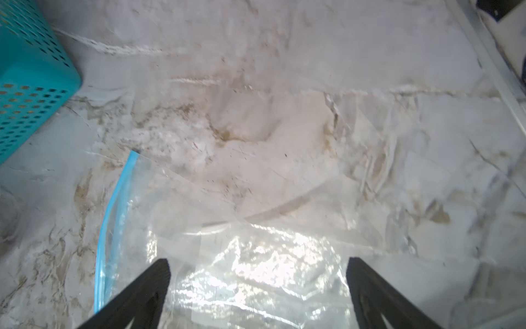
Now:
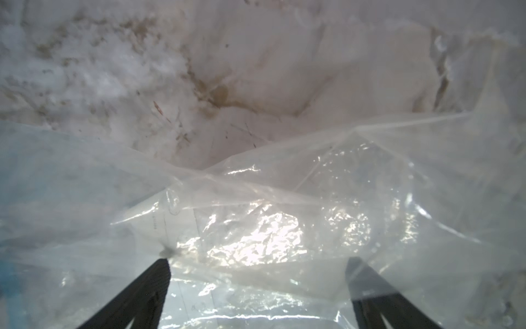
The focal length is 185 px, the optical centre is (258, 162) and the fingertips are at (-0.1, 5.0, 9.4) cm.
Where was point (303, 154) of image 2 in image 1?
[272, 161]
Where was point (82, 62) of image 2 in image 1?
[158, 127]
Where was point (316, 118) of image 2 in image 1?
[275, 140]
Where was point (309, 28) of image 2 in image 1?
[265, 99]
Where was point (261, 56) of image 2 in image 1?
[244, 114]
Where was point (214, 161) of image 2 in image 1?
[225, 170]
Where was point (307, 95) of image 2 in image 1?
[269, 130]
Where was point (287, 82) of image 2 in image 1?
[258, 125]
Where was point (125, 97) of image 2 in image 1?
[179, 142]
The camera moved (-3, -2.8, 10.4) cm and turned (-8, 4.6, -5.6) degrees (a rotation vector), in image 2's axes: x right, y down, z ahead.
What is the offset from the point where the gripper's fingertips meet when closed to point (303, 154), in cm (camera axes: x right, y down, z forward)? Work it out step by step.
In image 1: (272, 161)
Lens distortion: small
Corrected for the turn = (272, 161) rotated by (8, -4.6, 5.6) degrees = (258, 136)
Disparity in x = 258 − 303 = -45 px
Pixels from centre = 258 − 258 = 0 px
Depth = (focal length × move right − pixels from centre × move ahead) / disparity = (185 × (-3) − 0 × 10.4) / (-45) = (-555 − 0) / (-45) = -555 / (-45) = 12.3 cm
Right of the camera = (x − centre x) × depth / focal length = (303 − 258) × 12.3 / 185 = 3.0 cm
Down from the camera = (y − centre y) × depth / focal length = (154 − 162) × 12.3 / 185 = -0.5 cm
From the fingertips = (right, down, depth) − fingertips = (3.0, -0.5, 12.3) − (-0.1, 5.0, 9.4) = (3.1, -5.5, 2.9) cm
Between the fingers? no
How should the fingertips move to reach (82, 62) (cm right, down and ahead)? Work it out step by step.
In image 1: (158, 127)
Lens distortion: small
Corrected for the turn = (158, 127) rotated by (8, -4.6, 5.6) degrees = (139, 85)
Disparity in x = 139 − 82 = 57 px
Pixels from centre = 139 − 258 = -119 px
Depth = (focal length × move right − pixels from centre × move ahead) / disparity = (185 × (-3) − (-119) × 10.4) / 57 = (-555 − (-1237.6)) / 57 = 682.6 / 57 = 12.0 cm
Right of the camera ≈ -11.5 cm
Down from the camera ≈ -6.2 cm
From the fingertips = (right, down, depth) − fingertips = (-11.5, -6.2, 12.0) − (-0.1, 5.0, 9.4) = (-11.4, -11.2, 2.6) cm
Between the fingers? no
